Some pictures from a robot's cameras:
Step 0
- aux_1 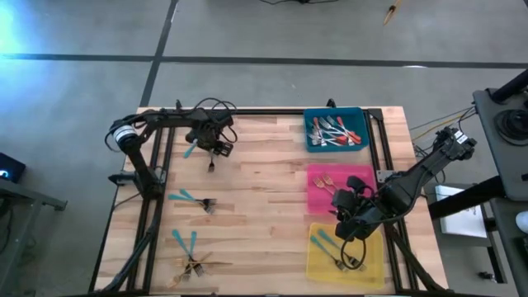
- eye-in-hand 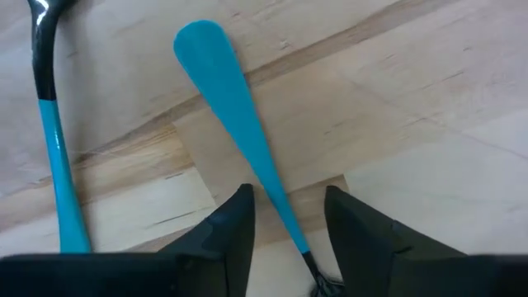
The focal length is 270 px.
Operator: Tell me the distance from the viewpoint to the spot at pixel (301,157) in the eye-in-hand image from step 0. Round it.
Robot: ~8 cm
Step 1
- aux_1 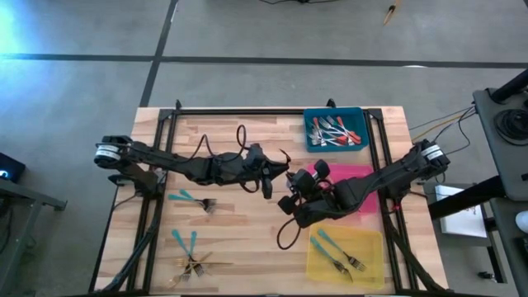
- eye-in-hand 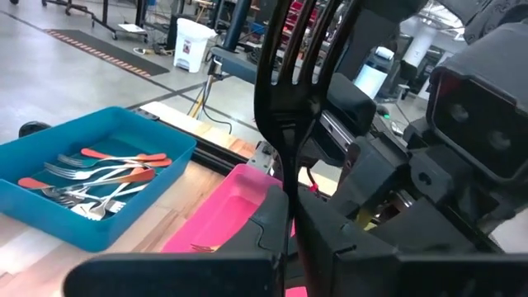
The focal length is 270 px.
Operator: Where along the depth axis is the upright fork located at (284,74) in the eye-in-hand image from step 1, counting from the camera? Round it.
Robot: ~9 cm
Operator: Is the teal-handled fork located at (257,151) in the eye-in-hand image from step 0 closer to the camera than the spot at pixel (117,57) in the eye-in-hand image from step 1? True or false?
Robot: true
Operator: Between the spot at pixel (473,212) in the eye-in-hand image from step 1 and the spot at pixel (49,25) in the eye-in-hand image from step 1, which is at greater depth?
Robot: the spot at pixel (49,25) in the eye-in-hand image from step 1
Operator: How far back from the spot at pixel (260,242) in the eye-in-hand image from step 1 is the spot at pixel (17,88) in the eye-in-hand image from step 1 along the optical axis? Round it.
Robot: ~200 cm
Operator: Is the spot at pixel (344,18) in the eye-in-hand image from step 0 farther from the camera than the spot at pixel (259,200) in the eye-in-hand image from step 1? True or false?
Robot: false
